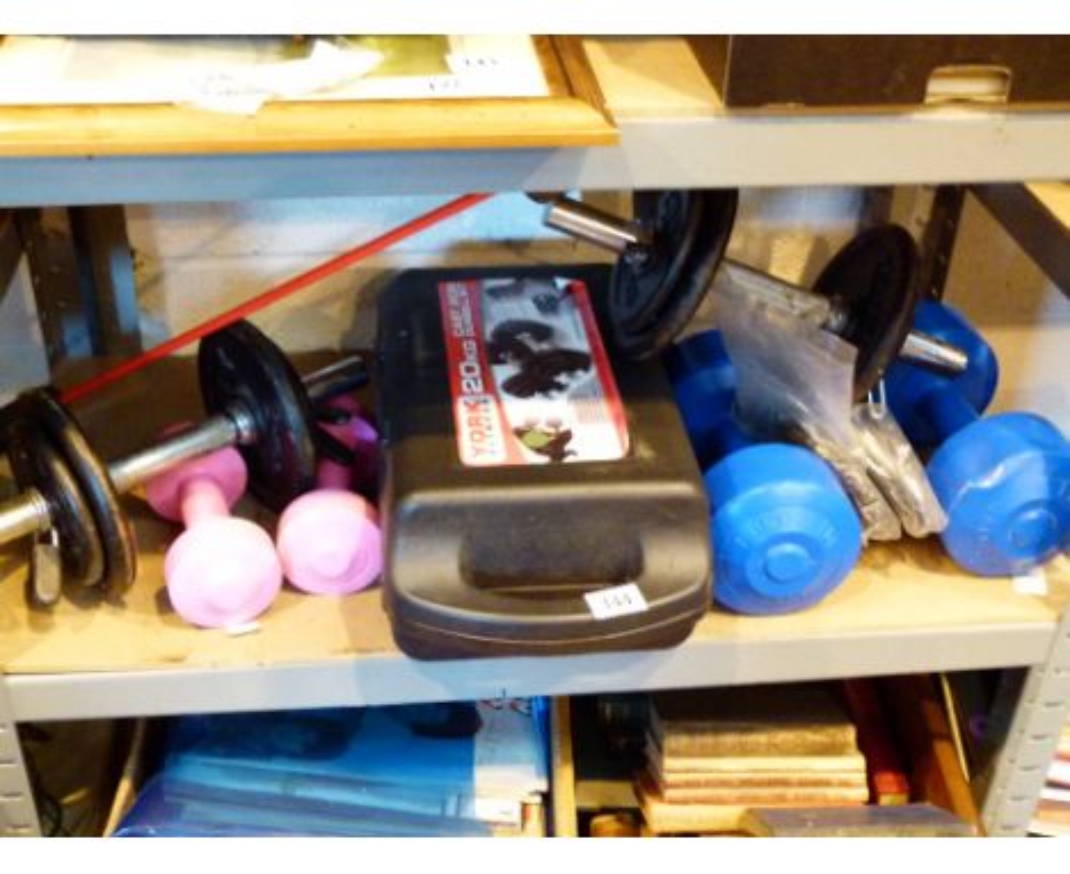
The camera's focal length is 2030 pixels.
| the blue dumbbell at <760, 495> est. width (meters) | 0.09 |
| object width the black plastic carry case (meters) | 0.25 |
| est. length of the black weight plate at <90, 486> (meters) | 0.15 |
